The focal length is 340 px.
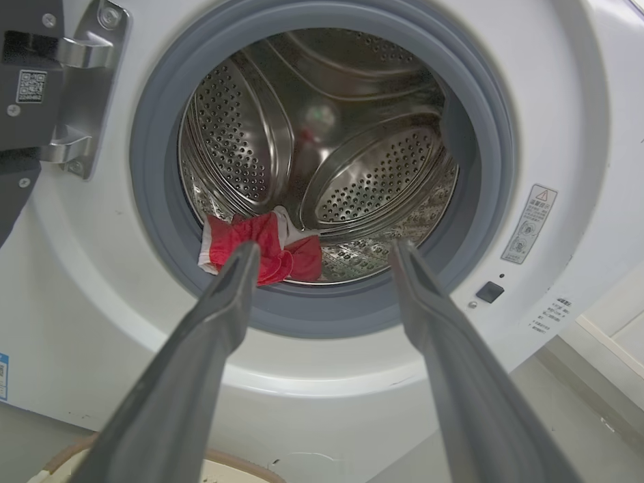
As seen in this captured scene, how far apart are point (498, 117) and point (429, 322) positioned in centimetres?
25.6

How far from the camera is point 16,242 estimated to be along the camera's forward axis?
1.030 feet

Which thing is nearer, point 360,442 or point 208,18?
point 208,18

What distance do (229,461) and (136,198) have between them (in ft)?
1.113

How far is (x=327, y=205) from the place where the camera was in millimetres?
740

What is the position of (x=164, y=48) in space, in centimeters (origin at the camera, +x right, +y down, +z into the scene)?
(-11.9, -14.6, 25.0)

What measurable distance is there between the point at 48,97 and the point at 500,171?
0.348m

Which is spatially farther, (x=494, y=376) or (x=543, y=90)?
(x=543, y=90)

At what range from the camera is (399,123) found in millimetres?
651

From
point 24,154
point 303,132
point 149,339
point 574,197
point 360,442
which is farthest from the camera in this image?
point 303,132

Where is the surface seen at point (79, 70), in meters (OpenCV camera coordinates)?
(-0.182, -0.128, 0.248)

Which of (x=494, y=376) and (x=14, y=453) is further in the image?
(x=14, y=453)

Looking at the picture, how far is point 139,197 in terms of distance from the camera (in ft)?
1.021

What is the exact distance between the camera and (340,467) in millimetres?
528

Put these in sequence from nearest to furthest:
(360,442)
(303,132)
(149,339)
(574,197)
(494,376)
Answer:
(494,376) → (574,197) → (149,339) → (360,442) → (303,132)

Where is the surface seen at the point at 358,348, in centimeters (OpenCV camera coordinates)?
(4.4, 13.0, 41.5)

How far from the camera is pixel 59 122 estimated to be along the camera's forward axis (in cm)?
26.9

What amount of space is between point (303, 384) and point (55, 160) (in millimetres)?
351

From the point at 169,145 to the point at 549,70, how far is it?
12.53 inches

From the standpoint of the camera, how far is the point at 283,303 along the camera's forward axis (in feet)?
1.341

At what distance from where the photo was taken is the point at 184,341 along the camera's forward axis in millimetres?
76

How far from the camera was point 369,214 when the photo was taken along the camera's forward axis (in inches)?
29.63

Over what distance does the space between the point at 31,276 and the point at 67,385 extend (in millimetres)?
174
